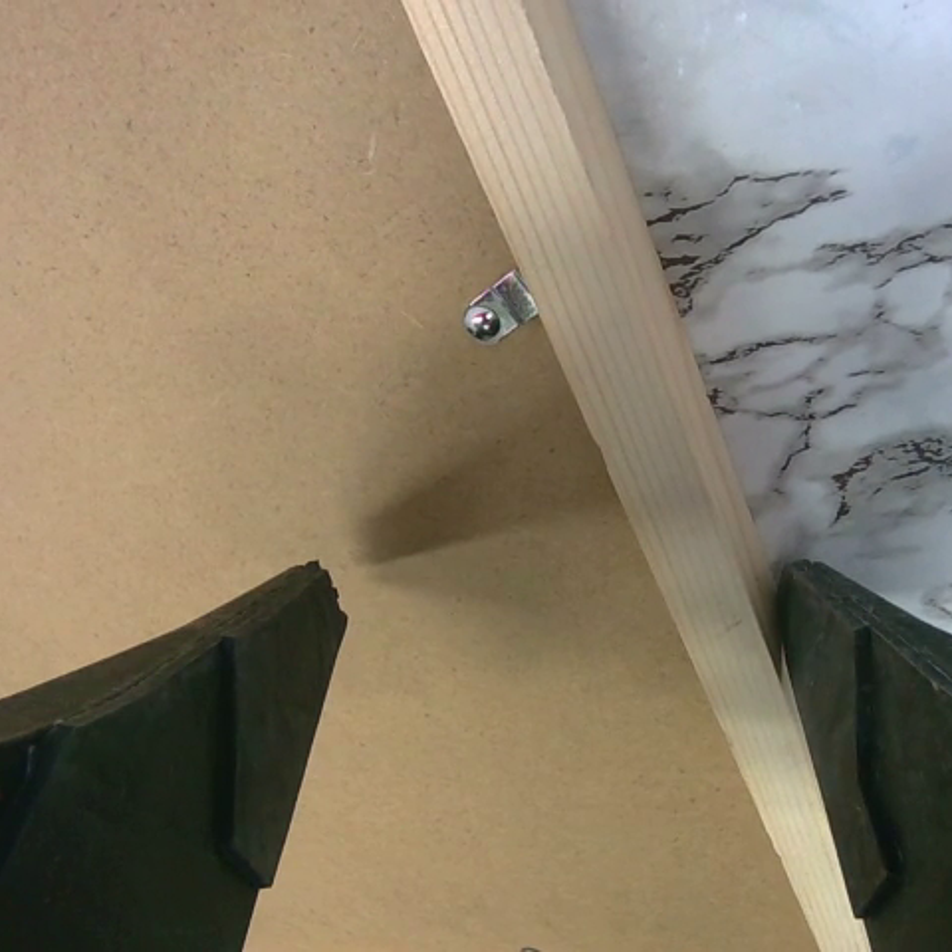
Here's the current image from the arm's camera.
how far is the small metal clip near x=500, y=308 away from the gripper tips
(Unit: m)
Around 0.052 m.

